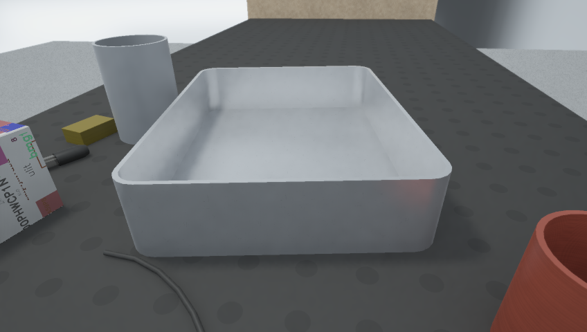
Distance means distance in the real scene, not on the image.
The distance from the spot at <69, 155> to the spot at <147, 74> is 0.12 m.
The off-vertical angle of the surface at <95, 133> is 0°.
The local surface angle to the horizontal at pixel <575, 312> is 90°.
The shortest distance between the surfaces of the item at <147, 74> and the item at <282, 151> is 0.02 m.
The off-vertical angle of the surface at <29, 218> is 0°.
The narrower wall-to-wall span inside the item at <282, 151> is 0.23 m.
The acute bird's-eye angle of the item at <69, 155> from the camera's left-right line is 51°.
